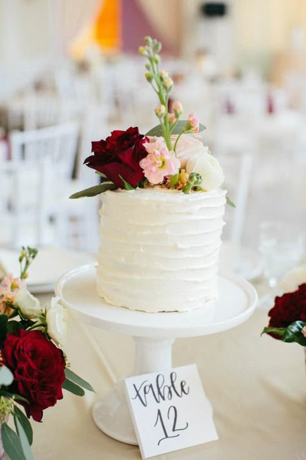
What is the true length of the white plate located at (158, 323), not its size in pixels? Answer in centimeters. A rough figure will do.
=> Estimated 24 cm.
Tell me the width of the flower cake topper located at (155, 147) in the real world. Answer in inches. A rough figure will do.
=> Around 7 in across.
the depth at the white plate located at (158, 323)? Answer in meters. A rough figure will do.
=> Roughly 1.13 m.
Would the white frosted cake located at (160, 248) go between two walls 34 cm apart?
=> Yes
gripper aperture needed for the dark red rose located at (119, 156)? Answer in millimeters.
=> Just about 76 mm.
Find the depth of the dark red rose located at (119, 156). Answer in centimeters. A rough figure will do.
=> Roughly 112 cm.
